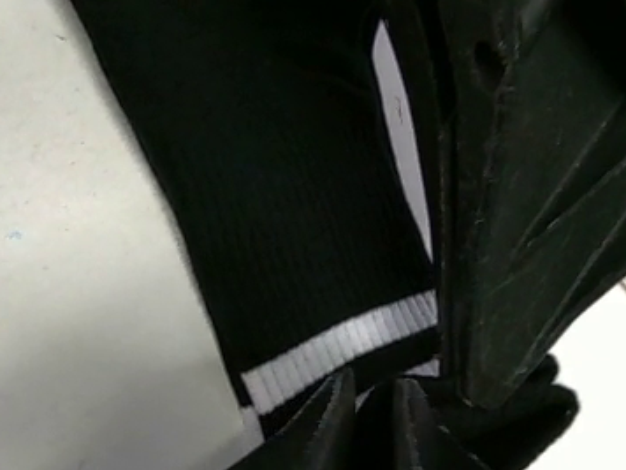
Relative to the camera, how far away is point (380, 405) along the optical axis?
0.152 m

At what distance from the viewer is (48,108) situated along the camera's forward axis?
6.22 inches

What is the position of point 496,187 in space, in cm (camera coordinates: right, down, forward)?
(3.5, -0.9, 12.8)

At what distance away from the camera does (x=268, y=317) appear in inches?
6.50

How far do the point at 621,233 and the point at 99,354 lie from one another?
0.115 metres

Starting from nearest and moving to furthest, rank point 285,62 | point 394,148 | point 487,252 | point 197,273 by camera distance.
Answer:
1. point 487,252
2. point 197,273
3. point 285,62
4. point 394,148

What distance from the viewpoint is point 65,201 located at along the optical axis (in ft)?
0.503

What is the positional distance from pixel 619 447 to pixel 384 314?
0.120 m

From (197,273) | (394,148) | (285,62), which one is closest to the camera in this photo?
(197,273)

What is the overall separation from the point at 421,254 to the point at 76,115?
95mm

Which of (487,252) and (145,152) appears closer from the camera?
(487,252)

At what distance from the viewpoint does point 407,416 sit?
0.112m

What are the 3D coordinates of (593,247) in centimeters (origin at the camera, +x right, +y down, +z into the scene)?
(6.2, 0.2, 14.6)

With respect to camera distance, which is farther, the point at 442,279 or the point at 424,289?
the point at 424,289

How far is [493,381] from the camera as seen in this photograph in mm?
147

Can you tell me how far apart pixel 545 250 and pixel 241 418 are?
0.257ft

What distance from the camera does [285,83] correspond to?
18.8cm

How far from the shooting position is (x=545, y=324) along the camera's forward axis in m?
0.148

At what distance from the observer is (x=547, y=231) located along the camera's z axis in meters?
0.139

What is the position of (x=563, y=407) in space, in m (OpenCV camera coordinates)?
(0.064, 0.044, 0.167)

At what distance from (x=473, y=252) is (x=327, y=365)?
0.176ft

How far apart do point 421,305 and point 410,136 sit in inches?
2.28

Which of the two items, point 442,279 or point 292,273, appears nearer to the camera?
point 442,279
